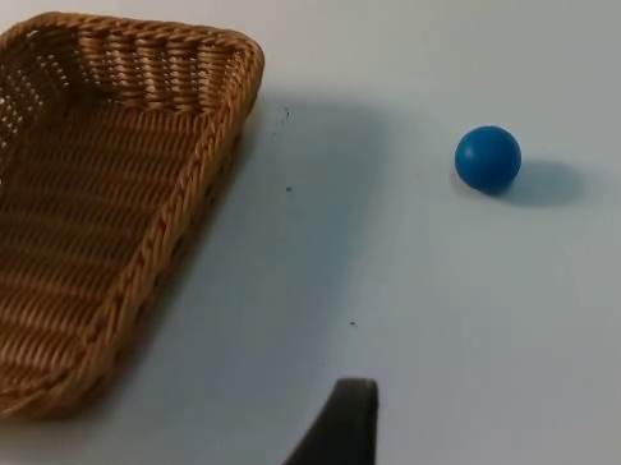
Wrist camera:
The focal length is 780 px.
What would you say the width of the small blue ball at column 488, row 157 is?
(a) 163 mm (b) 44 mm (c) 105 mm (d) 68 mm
b
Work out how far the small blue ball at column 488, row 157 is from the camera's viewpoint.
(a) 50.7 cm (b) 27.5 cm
a
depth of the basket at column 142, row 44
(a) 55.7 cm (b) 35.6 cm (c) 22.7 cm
a
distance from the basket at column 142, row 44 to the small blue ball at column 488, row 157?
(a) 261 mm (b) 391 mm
a
